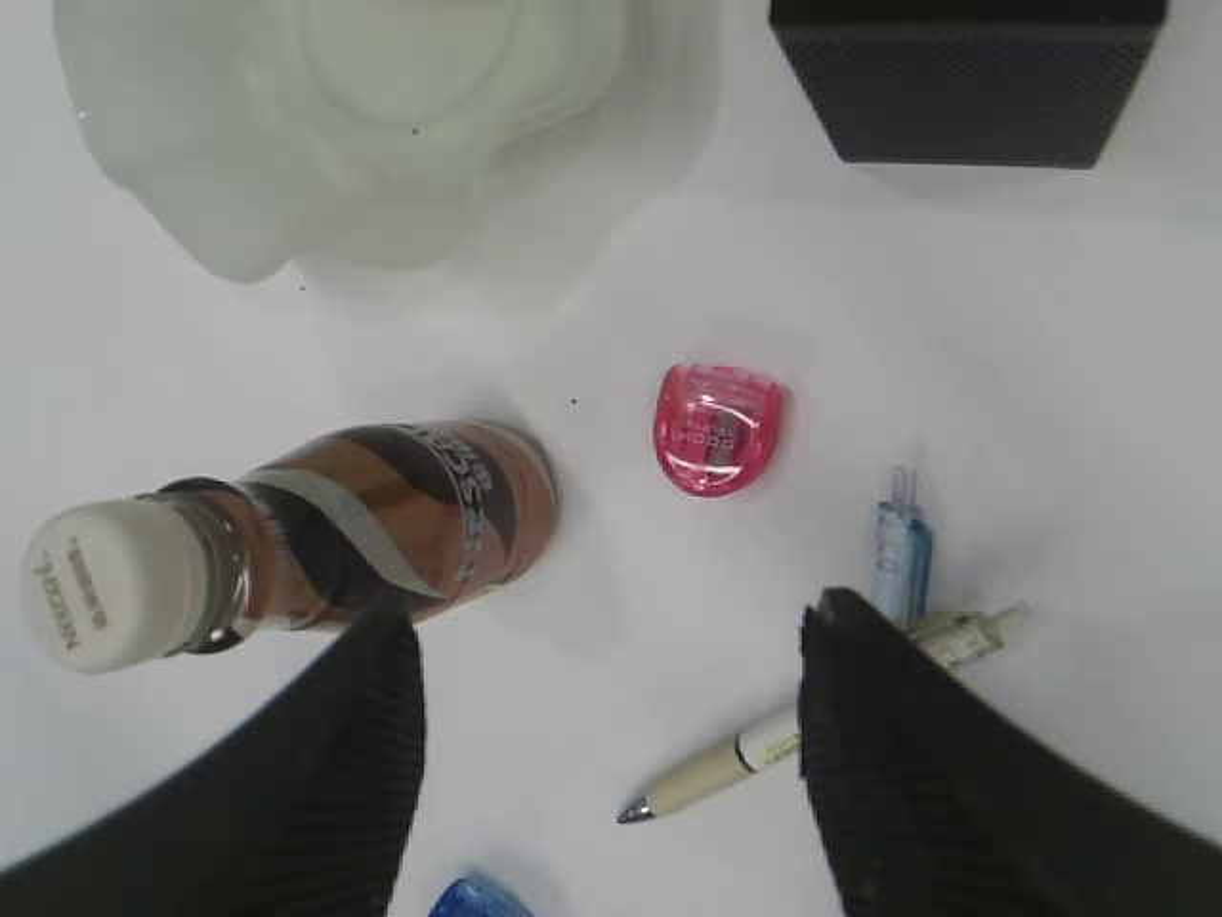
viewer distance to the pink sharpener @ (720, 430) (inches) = 11.0
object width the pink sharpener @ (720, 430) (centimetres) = 3.7
